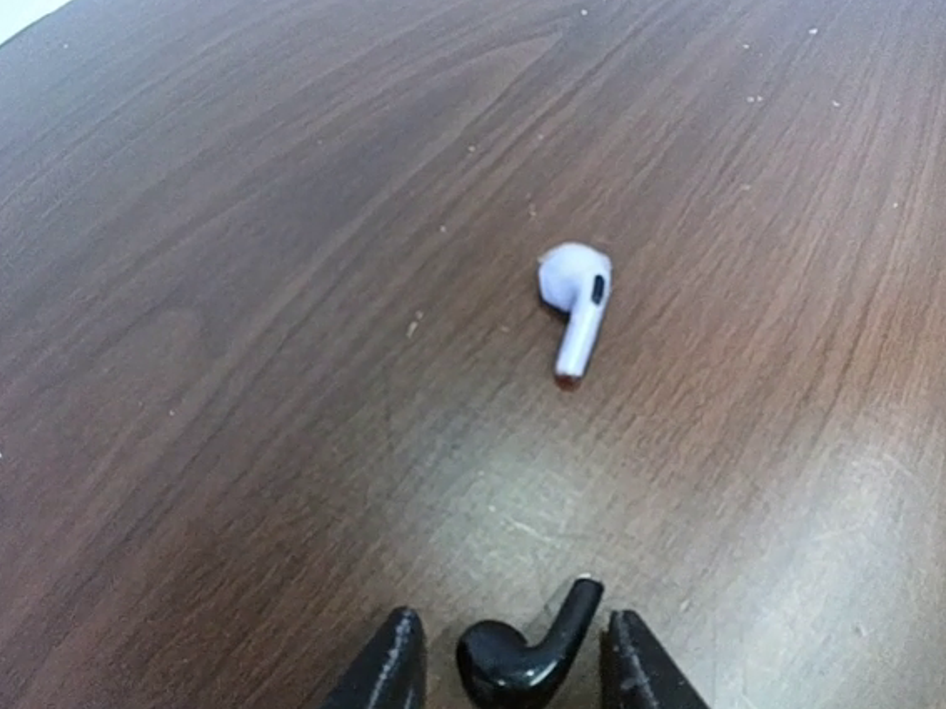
In this shot, the vertical image direction of the black earbud at (513, 678) with respect to the small white short-stemmed plastic earbud at (574, 271) is down.
From the camera's view, the hand is located, with respect to the small white short-stemmed plastic earbud at (574, 271), on the left.
the depth move for the small white short-stemmed plastic earbud at (574, 271) to reach the black earbud at (513, 678), relative to the camera, is closer
